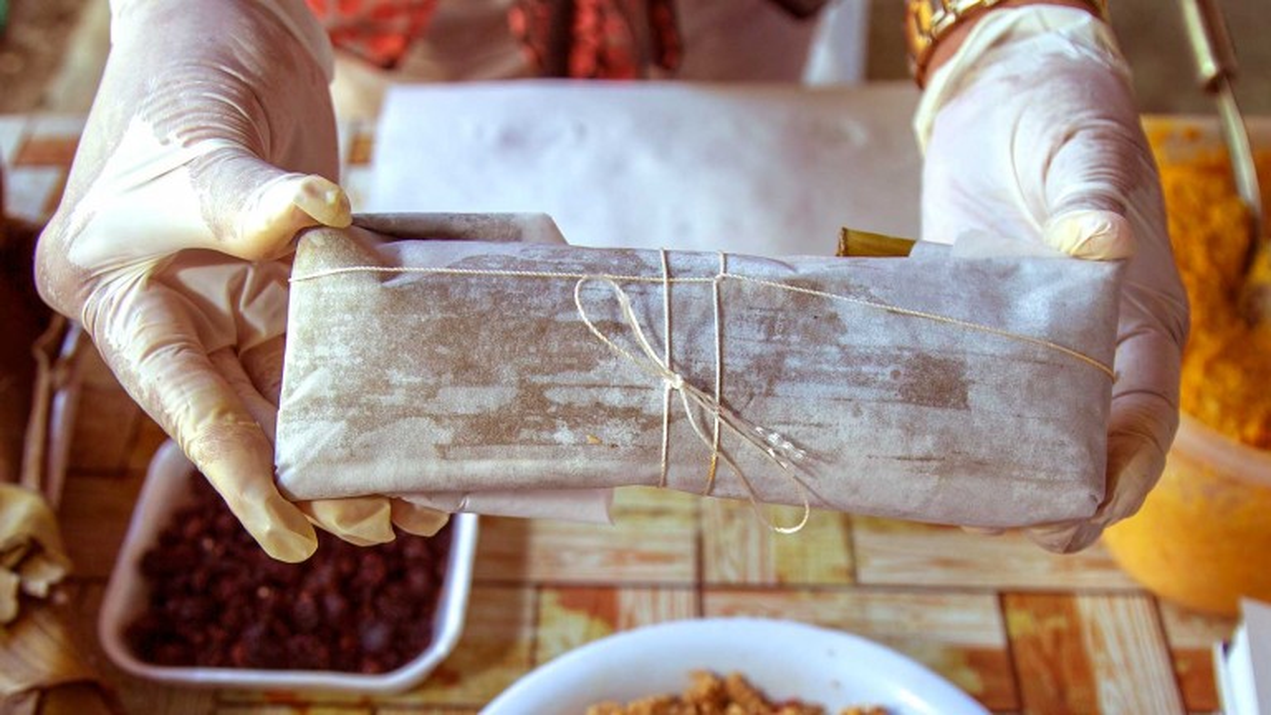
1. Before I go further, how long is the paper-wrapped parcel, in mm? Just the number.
273
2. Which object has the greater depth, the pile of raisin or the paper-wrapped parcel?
pile of raisin
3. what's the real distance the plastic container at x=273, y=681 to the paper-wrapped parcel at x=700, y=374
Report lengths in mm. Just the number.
301
